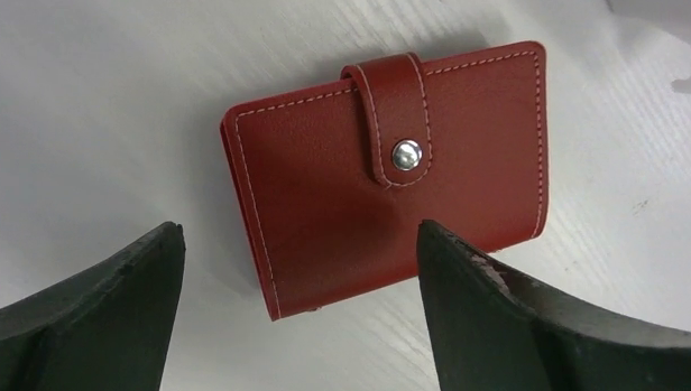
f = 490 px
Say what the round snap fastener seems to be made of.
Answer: Shiny metal
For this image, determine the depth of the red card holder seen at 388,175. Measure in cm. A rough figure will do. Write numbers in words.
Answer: fifteen centimetres
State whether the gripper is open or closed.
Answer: Open
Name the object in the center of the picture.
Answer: A wallet or card holder
